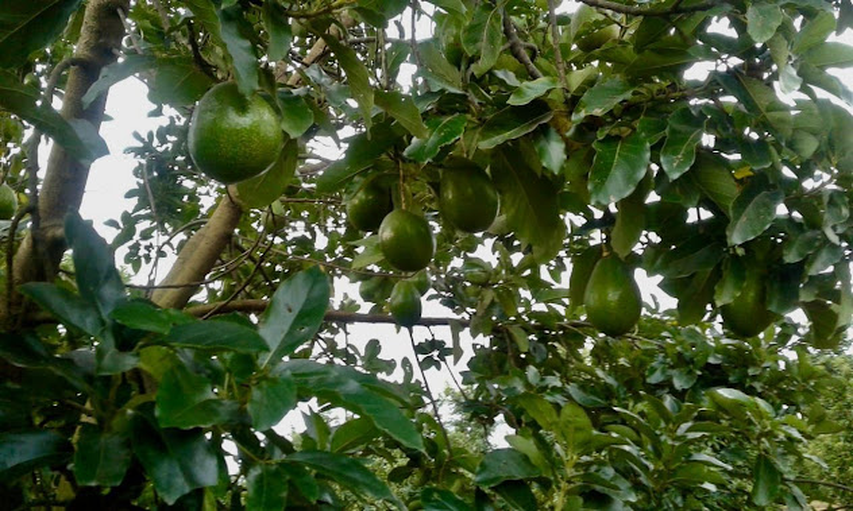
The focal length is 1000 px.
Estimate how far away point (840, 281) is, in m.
1.42
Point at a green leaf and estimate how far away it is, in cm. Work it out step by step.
Pixel: (356, 397)
Endpoints: (290, 360), (423, 441)
Size in pixels = sqrt((423 - 290)**2 + (441 - 360)**2) = 156 px
Actual size ~ 15.3 cm
Depth = focal length * actual size / size in pixels = 1000 * 15.3 / 156 = 98.1 cm
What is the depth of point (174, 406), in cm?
94.3
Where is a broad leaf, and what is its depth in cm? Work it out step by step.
Pixel: (343, 472)
Endpoints: (293, 453), (396, 498)
Size in pixels = sqrt((396 - 293)**2 + (498 - 453)**2) = 112 px
Actual size ~ 11.3 cm
Depth = focal length * actual size / size in pixels = 1000 * 11.3 / 112 = 100.9 cm
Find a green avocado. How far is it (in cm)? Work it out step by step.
Pixel: (612, 297)
Endpoints: (608, 255), (616, 335)
Size in pixels = sqrt((616 - 608)**2 + (335 - 255)**2) = 80 px
Actual size ~ 13.1 cm
Depth = focal length * actual size / size in pixels = 1000 * 13.1 / 80 = 163.8 cm
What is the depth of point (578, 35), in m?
1.80
